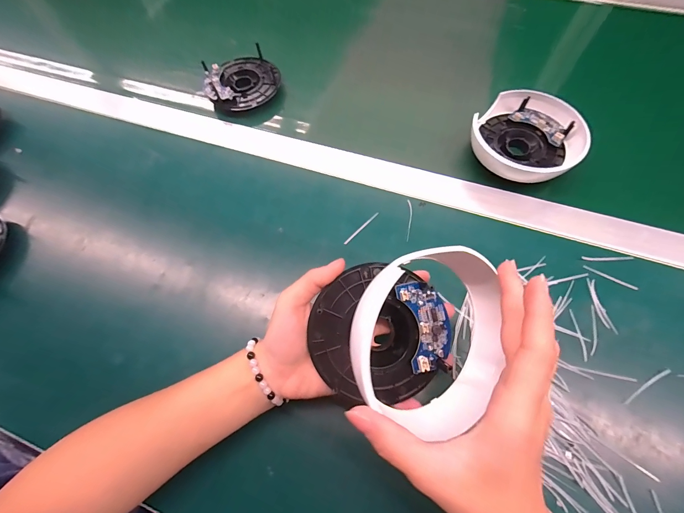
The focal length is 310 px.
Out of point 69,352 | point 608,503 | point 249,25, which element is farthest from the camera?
point 249,25

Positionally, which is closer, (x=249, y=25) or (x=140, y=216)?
(x=140, y=216)

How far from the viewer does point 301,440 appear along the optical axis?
0.842 feet

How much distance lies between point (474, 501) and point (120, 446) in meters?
0.228

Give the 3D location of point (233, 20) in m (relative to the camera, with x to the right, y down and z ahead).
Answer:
(-0.365, -0.789, 1.032)

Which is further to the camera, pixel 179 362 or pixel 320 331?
pixel 179 362

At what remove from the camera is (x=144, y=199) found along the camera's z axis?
0.365 m

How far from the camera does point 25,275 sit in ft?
1.105

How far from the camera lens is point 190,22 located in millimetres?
952

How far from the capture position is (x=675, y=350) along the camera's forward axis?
270 millimetres

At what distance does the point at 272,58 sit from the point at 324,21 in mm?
236

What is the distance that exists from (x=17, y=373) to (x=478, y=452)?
401 mm

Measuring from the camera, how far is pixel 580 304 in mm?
289

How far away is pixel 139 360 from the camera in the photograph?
0.288m

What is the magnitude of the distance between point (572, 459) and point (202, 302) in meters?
0.348

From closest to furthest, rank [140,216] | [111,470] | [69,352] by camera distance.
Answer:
1. [111,470]
2. [69,352]
3. [140,216]

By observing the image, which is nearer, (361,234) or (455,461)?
(455,461)

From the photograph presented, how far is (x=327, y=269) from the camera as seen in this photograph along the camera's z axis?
8.96 inches

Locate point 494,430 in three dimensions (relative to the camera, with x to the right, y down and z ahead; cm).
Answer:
(7.4, 8.5, 15.1)

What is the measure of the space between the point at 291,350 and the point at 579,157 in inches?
13.57

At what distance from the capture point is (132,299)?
0.312m

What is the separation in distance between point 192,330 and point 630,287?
1.390ft

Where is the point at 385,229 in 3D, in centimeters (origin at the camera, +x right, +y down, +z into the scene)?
(4.7, -2.9, 33.2)
